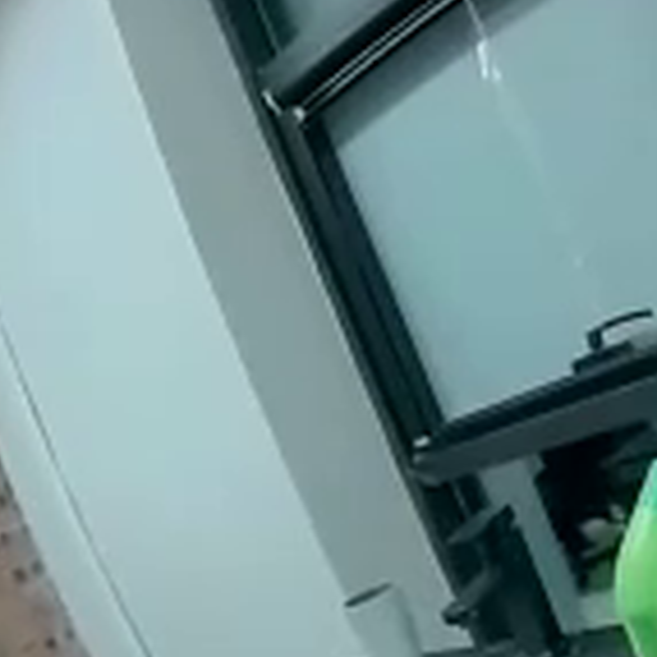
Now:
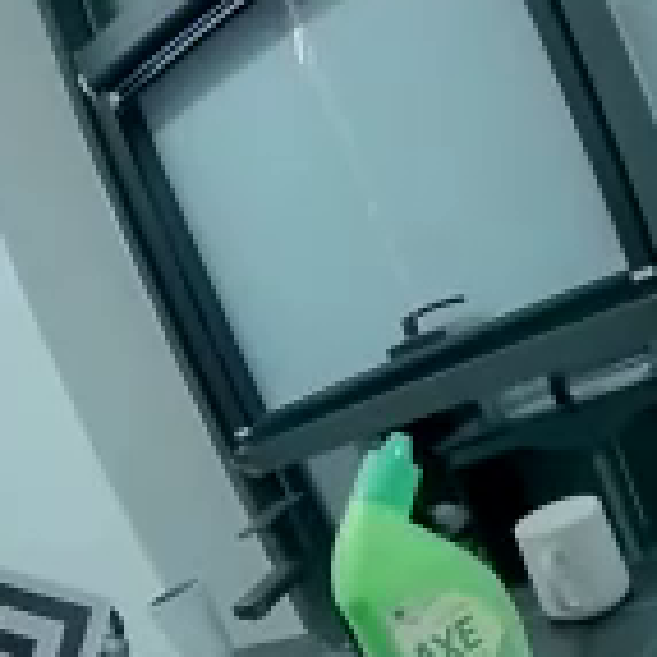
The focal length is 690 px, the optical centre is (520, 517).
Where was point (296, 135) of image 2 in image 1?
[481, 150]
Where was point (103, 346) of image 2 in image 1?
[290, 353]
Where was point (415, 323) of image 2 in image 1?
[601, 337]
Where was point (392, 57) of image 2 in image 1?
[579, 72]
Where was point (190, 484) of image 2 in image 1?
[375, 491]
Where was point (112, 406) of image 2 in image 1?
[298, 411]
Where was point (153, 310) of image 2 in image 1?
[337, 319]
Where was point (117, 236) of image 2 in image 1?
[302, 247]
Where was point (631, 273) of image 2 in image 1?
out of view
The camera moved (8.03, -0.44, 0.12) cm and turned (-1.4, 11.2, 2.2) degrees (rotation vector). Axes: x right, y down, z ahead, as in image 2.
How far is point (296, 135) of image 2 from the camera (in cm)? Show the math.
Same point in image 1: (481, 150)
Lens distortion: too large to triangulate
Estimated depth: about 111.8 cm
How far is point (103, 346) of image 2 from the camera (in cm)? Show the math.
Same point in image 1: (290, 353)
Lens distortion: too large to triangulate
Estimated depth: about 112.1 cm
